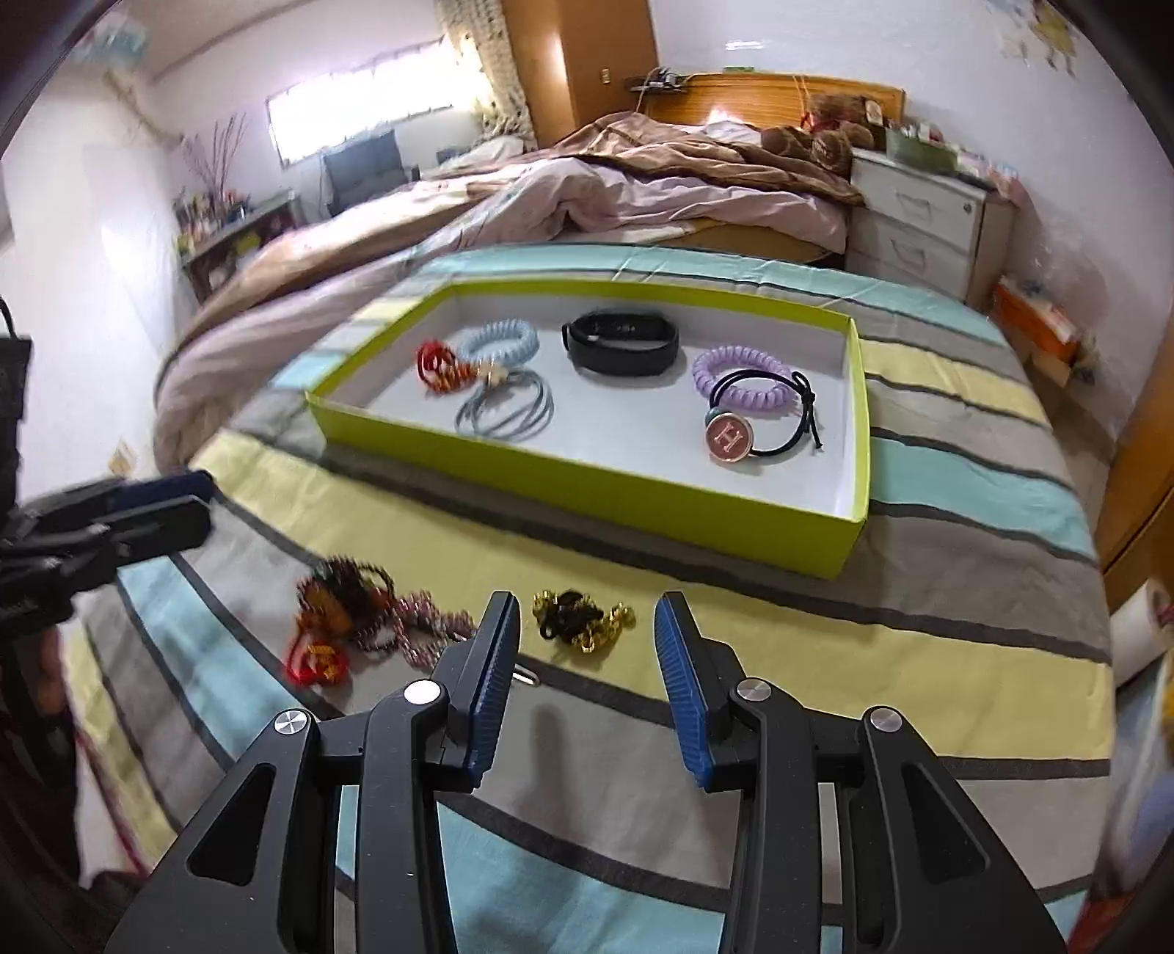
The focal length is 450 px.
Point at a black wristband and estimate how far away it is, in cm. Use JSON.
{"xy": [605, 352], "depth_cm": 22.9}
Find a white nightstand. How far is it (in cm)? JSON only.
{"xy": [915, 207], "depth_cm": 71.5}
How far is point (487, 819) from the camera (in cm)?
10.7
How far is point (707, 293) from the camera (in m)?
0.238
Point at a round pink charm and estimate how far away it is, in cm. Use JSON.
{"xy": [727, 435], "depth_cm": 18.2}
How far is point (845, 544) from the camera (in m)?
0.127
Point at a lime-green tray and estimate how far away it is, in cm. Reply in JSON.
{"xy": [621, 455], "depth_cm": 19.8}
